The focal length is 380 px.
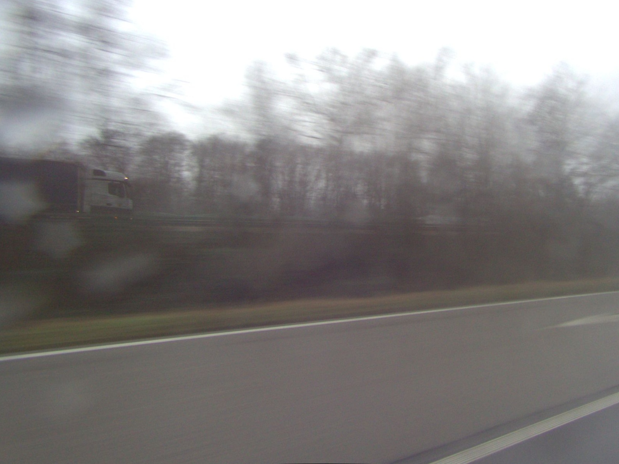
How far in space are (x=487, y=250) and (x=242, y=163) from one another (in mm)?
10991

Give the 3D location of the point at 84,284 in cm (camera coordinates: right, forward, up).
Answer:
(-580, 1013, -130)

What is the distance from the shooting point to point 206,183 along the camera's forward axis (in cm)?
1105

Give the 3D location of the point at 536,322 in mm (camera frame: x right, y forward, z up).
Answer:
(3872, 6320, -1492)

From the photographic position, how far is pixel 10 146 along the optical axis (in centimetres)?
1016

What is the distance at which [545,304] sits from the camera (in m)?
7.95

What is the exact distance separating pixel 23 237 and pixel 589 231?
74.5 ft

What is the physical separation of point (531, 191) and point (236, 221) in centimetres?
1352

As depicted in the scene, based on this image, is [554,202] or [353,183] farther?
[554,202]

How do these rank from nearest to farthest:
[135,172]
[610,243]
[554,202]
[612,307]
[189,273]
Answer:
[612,307] < [189,273] < [135,172] < [554,202] < [610,243]

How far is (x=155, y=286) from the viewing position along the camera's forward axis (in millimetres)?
9631

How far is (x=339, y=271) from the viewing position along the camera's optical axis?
40.6 ft

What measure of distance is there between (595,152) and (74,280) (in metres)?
25.7

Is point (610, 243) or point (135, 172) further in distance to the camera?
point (610, 243)

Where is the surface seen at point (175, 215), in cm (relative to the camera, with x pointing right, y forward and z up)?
(-359, 1038, 43)

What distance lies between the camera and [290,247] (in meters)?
11.3

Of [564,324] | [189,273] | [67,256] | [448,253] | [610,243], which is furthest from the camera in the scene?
[610,243]

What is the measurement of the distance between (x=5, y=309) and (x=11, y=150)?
12.6 feet

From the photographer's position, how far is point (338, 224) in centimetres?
1233

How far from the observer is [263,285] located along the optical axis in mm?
12727

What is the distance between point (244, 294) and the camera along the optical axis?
36.7ft

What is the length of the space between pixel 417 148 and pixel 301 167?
451 cm

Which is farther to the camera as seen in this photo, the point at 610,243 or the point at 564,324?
the point at 610,243
